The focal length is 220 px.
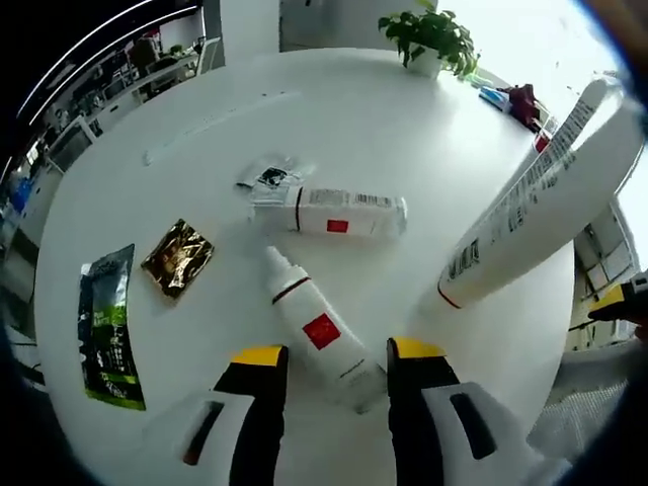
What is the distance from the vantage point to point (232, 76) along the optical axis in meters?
0.44

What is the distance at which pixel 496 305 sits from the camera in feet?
0.47

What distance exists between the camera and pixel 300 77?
39.5 centimetres

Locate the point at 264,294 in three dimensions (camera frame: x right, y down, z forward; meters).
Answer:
(-0.045, 0.036, 0.143)

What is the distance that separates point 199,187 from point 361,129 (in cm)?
21.7

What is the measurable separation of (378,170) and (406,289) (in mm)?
129

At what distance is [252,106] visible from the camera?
297 mm

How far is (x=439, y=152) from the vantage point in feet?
0.82

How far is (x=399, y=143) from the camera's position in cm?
24.9

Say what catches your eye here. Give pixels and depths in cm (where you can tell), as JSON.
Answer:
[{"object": "round white table", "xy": [425, 192], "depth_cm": 20.3}, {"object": "tall white tube", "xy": [537, 203]}, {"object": "gold sachet", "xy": [178, 257], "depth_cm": 14.9}, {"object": "potted plant", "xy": [433, 41]}, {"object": "crumpled white sachet", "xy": [271, 176], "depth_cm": 19.8}, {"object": "green-black sachet", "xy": [109, 326]}]

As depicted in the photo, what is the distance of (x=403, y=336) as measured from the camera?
5.18 inches

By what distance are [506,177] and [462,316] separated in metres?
0.27

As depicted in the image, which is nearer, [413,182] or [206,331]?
[206,331]

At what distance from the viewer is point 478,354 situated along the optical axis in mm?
121

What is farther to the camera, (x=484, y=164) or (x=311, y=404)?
(x=484, y=164)

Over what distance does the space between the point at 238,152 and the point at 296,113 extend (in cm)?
11.7

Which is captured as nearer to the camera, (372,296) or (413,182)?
(372,296)

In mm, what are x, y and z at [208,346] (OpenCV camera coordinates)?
(-83, 72, 119)
